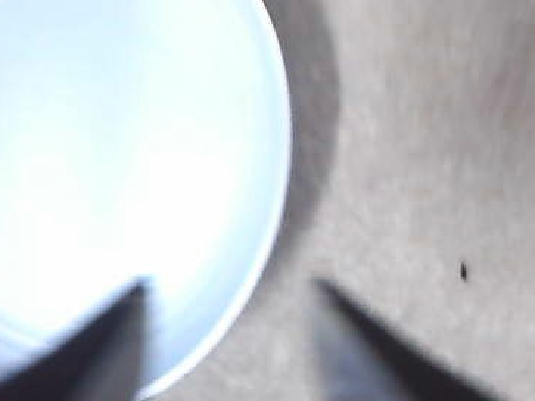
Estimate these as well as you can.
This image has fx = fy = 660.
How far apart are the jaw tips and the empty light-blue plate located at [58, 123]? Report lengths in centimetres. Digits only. 16.5
